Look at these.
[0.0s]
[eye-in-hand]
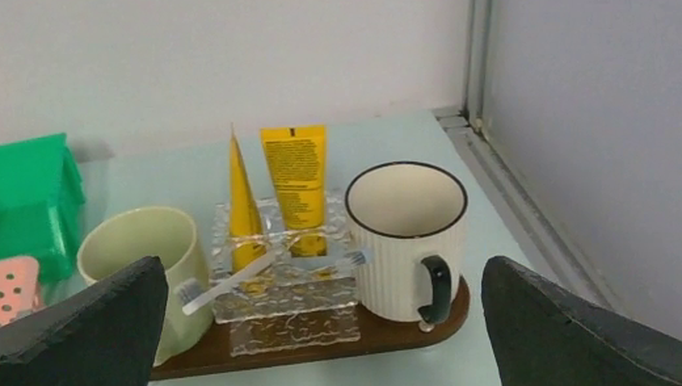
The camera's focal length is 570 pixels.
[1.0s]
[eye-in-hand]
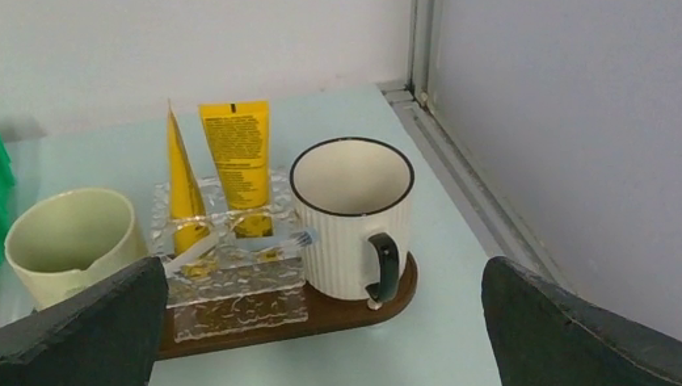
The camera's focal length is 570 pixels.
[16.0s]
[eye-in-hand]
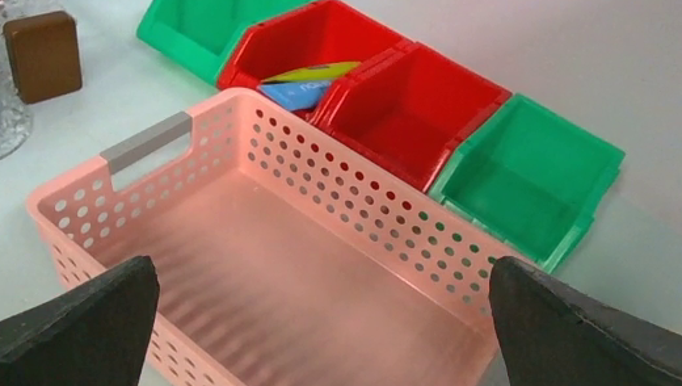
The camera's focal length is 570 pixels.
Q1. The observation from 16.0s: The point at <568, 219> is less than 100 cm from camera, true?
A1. yep

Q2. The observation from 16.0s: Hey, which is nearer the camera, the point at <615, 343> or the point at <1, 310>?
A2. point at <615, 343>

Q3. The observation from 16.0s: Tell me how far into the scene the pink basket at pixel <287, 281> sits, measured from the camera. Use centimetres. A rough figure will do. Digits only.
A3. 44

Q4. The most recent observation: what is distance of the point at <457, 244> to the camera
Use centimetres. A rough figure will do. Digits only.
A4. 42

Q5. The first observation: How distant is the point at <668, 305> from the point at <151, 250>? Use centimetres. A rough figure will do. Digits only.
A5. 43

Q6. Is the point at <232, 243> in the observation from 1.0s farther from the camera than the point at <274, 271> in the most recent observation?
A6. nope

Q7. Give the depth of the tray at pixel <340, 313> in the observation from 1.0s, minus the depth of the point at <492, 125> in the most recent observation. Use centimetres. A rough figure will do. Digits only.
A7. -9

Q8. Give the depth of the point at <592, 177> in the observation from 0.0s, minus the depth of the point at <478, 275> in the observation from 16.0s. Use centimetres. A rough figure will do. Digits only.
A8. 13

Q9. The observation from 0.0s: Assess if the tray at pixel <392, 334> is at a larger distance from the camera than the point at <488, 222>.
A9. nope

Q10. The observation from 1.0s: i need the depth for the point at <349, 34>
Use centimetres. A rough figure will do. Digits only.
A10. 75

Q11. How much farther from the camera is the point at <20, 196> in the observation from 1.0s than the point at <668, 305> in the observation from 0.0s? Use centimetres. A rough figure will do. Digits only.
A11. 12

